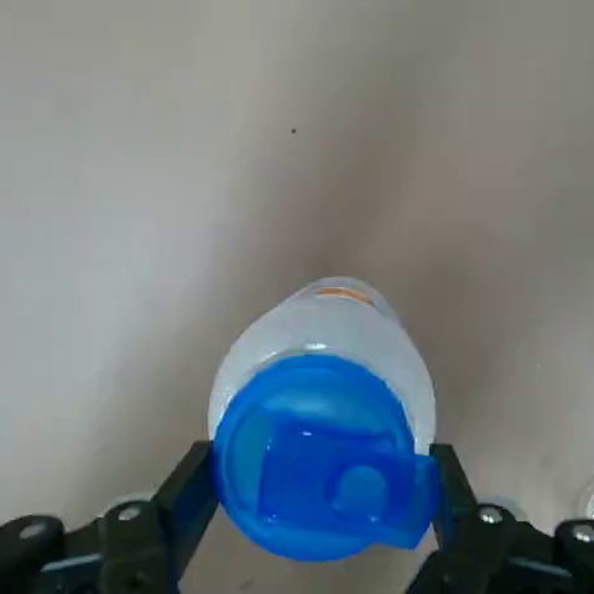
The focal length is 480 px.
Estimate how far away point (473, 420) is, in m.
0.396
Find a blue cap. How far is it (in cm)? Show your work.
Pixel: (322, 477)
Endpoints: (308, 354), (337, 557)
Apparent size = √((337 - 308)² + (557 - 354)²) = 205 px
Actual size ≈ 6.1 cm
Depth = focal length · actual size / apparent size = 480 · 6.1 / 205 = 14.3 cm
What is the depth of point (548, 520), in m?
0.407
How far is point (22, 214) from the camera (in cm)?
38.4
